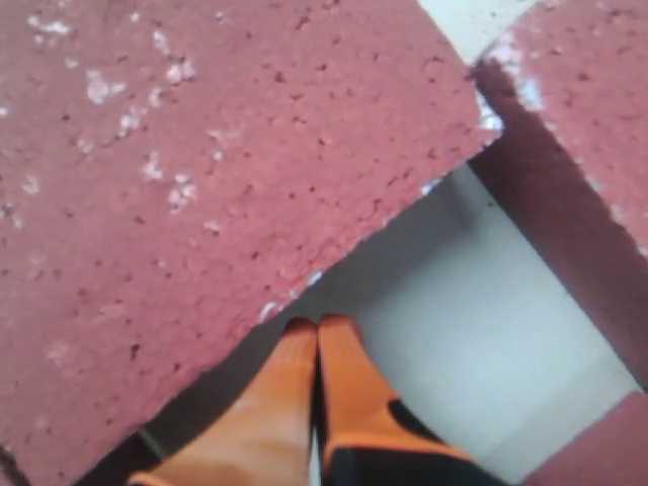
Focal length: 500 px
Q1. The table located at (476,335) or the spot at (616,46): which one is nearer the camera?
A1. That's the spot at (616,46).

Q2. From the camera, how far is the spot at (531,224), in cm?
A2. Estimated at 14.0 cm.

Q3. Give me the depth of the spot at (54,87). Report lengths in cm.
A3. The depth is 9.8 cm.

